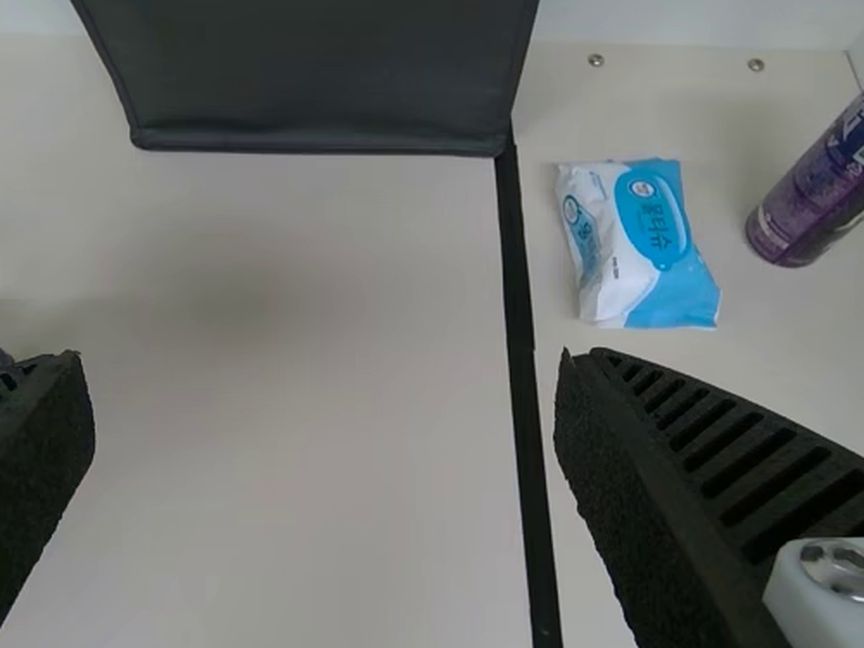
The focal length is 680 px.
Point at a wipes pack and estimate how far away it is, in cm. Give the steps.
Position in the image: (645, 279)
Opposite edges: (622, 163), (654, 328)
Size in pixels = sqrt((654 - 622)**2 + (328 - 163)**2) = 168 px
Real size ~ 11.8 cm
Distance = focal length * real size / size in pixels = 680 * 11.8 / 168 = 47.8 cm
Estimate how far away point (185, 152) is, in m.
0.539
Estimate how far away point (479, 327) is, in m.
0.479
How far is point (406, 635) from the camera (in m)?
0.394
